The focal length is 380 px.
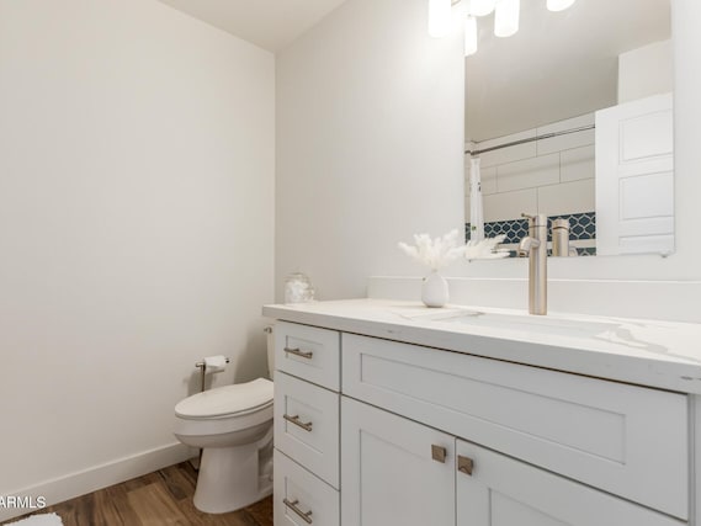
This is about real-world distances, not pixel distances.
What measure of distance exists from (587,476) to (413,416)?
0.36 m

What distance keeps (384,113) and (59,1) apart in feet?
5.19

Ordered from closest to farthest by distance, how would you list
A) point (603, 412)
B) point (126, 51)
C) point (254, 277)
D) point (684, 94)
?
point (603, 412)
point (684, 94)
point (126, 51)
point (254, 277)

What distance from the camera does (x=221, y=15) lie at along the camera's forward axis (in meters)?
2.13

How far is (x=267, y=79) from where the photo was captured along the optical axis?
250cm

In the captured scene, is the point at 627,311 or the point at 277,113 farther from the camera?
the point at 277,113

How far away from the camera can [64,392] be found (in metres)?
1.73

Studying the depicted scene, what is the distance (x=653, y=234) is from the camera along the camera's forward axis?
1052mm

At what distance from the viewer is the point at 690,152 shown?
1.00 meters

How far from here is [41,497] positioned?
1.64m

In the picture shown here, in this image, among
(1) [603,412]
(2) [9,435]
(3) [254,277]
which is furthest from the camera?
(3) [254,277]

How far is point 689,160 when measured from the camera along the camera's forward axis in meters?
1.00

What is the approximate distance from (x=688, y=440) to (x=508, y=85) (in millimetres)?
1278

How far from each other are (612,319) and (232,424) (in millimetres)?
1444

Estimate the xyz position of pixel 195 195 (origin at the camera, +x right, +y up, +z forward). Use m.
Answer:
(-0.88, 0.39, 2.15)

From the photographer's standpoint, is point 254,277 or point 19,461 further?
point 254,277

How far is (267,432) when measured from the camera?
184cm

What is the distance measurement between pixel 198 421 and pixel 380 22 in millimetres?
1997

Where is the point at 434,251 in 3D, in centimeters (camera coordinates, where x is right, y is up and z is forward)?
(30, 4, 134)

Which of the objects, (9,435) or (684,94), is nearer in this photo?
(684,94)

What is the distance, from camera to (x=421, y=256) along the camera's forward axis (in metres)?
1.37

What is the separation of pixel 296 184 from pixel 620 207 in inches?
66.6

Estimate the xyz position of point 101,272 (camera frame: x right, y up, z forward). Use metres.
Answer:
(-1.21, -0.05, 1.84)
